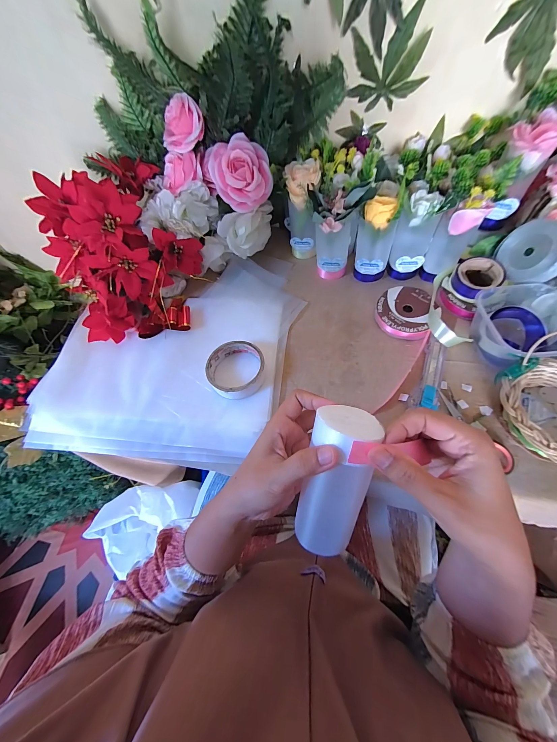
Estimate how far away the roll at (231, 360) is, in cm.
40.0
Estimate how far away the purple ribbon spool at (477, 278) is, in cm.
40.8
